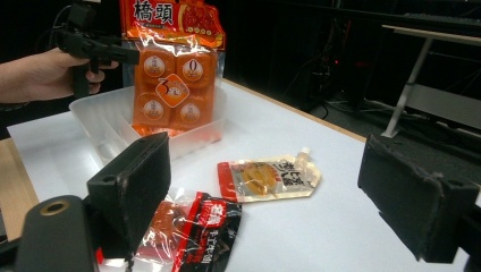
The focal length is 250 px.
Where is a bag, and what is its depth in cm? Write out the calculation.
Pixel: (173, 85)
Opposite edges: (134, 68), (222, 68)
Apparent size = 222 - 134 = 88 px
True size ≈ 16.0 cm
Distance from the camera = focal length · true size / apparent size = 250 · 16.0 / 88 = 45.5 cm
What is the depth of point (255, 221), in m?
0.328
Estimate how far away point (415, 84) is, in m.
1.483
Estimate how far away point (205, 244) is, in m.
0.280
